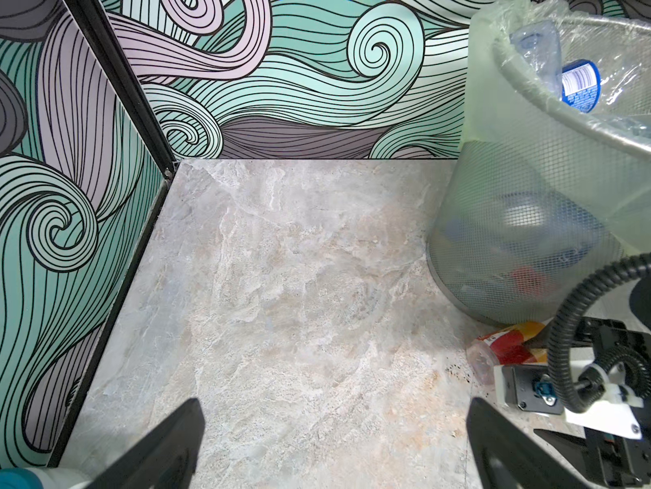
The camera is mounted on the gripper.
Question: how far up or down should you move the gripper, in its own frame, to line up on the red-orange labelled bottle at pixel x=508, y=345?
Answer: 16.0 cm down

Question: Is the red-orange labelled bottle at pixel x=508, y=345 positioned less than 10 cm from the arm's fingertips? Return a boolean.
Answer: False

